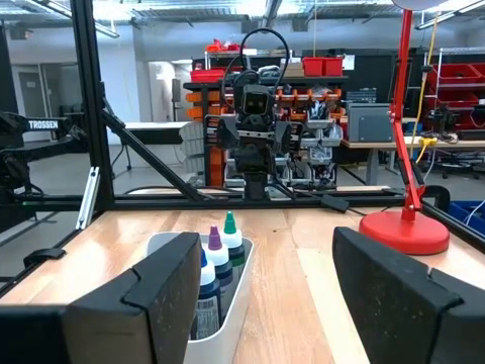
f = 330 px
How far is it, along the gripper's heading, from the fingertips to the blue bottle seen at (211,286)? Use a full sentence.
The remaining forward travel before the fingers are even with the blue bottle seen at (211,286) is 15.7 centimetres.
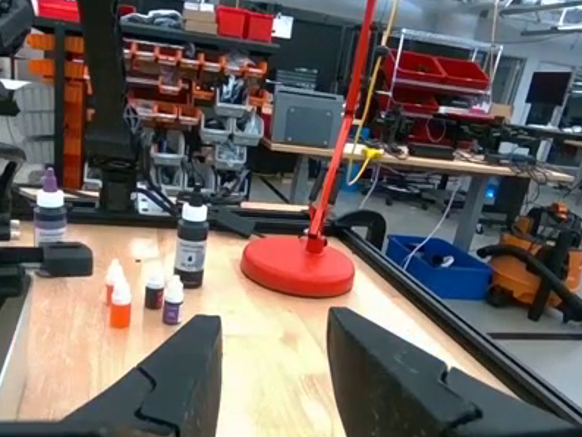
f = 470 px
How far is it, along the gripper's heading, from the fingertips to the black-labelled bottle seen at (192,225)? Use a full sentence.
The remaining forward travel before the fingers are even with the black-labelled bottle seen at (192,225) is 40.0 centimetres.
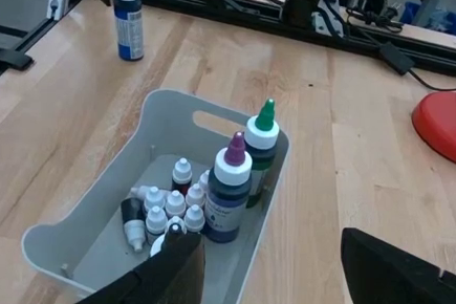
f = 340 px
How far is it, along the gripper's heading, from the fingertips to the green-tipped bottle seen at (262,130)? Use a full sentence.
The remaining forward travel before the fingers are even with the green-tipped bottle seen at (262,130) is 17.1 centimetres.
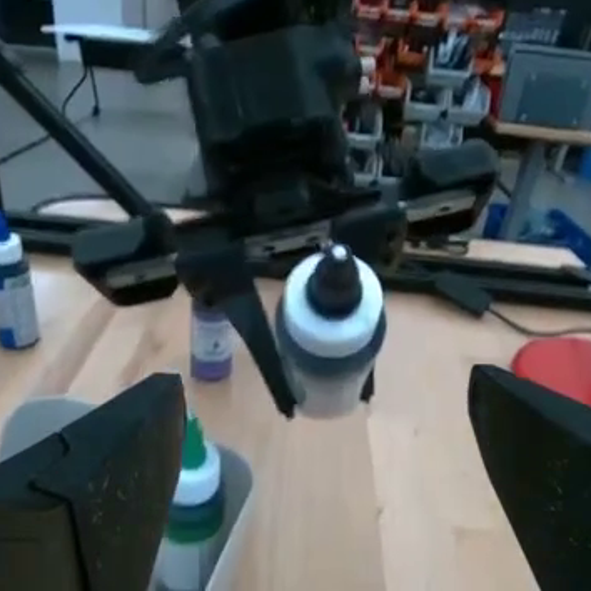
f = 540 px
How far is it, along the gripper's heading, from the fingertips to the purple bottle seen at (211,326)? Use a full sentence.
The remaining forward travel before the fingers are even with the purple bottle seen at (211,326) is 28.2 centimetres.
